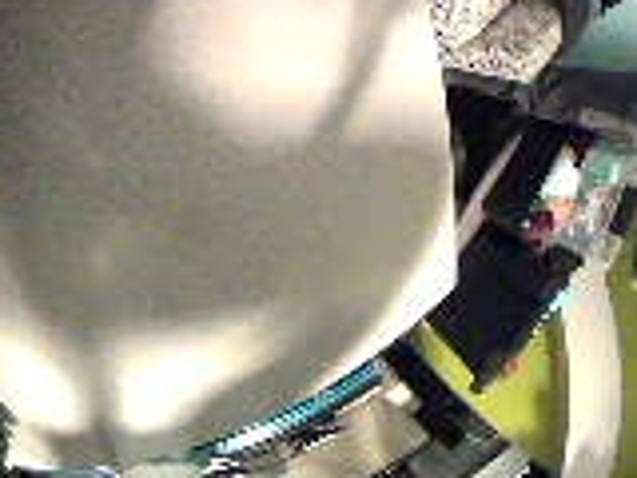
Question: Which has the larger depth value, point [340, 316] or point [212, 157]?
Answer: point [340, 316]

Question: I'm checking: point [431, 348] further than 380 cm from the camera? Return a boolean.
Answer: false

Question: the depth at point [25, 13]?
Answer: 3.7 cm

